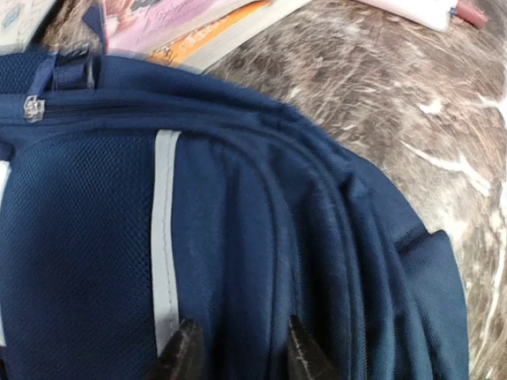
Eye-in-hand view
**Hey, if someone wanted to slide the bag seen at (141, 197) so it lines up with the gripper, would they push it right or left in the photo?**
right

**Would the fingertips stop short of being level with the bag seen at (141, 197) if the gripper moved 16 mm the way it points? Write 1 for yes and 0 for no.**
1

